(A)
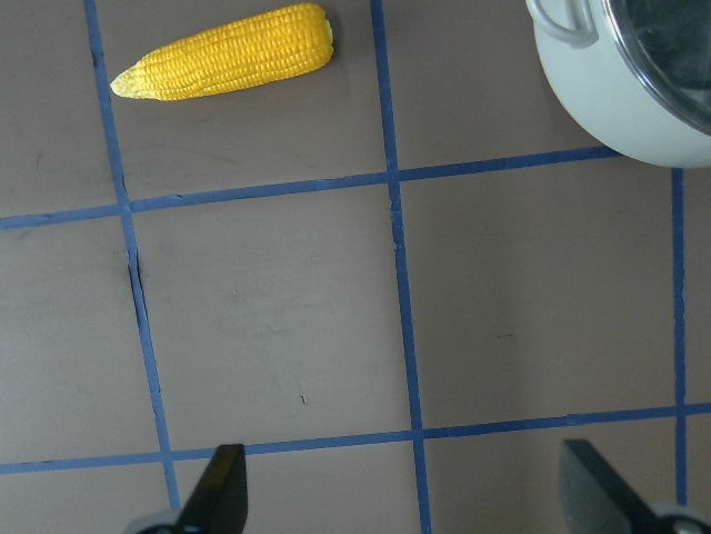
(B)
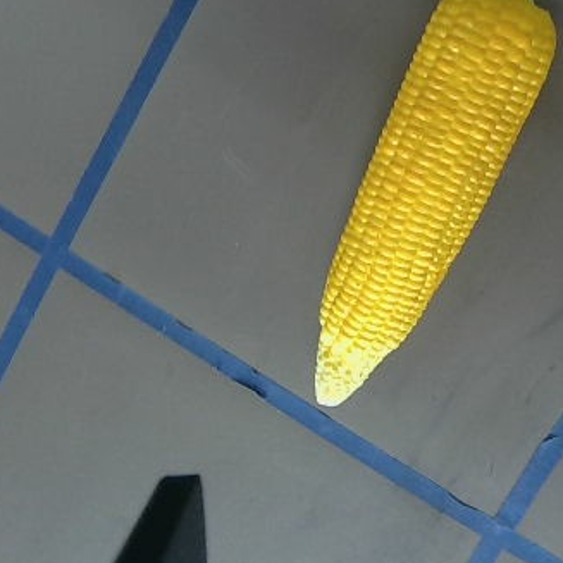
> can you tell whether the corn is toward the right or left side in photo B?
right
